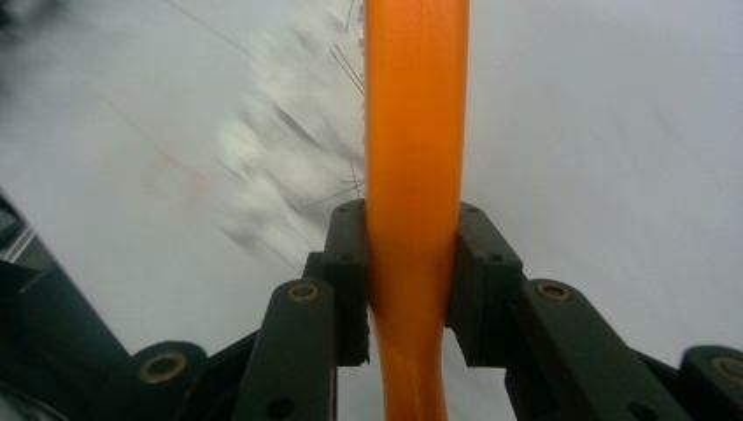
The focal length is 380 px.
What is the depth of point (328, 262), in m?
0.076
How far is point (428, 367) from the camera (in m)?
0.095
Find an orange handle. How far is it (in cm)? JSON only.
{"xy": [416, 28], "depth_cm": 7.9}
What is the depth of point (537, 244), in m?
0.190
